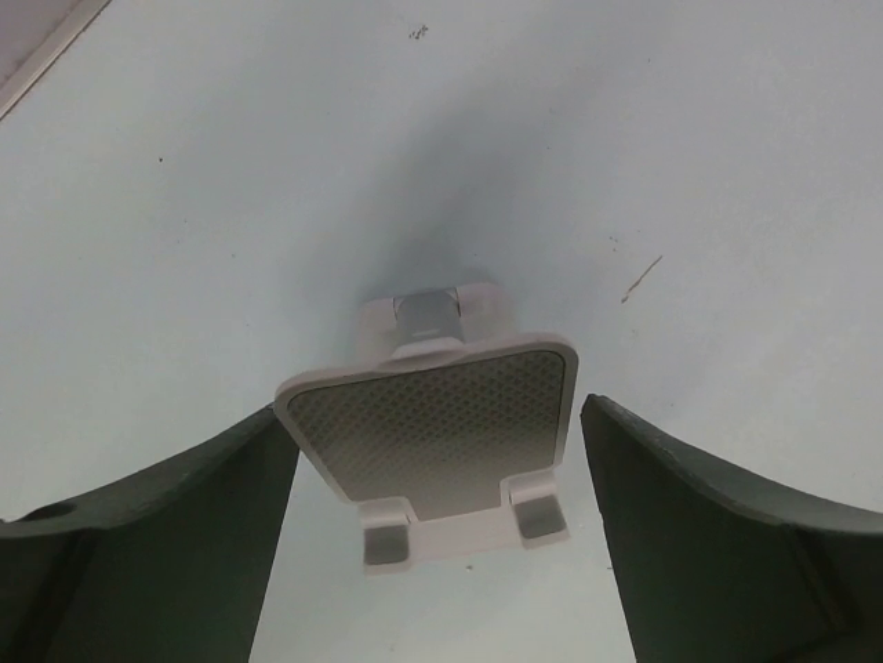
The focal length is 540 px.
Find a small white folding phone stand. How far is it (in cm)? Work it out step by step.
Pixel: (439, 434)
Opposite edges: (303, 450), (572, 402)
Apparent size = sqrt((572 - 303)^2 + (450 - 402)^2) = 273 px
Actual size ≈ 6.5 cm
Distance from the camera = focal length * actual size / apparent size = 540 * 6.5 / 273 = 12.9 cm
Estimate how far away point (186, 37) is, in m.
0.231
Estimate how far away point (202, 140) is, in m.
0.231
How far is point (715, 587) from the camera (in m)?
0.076
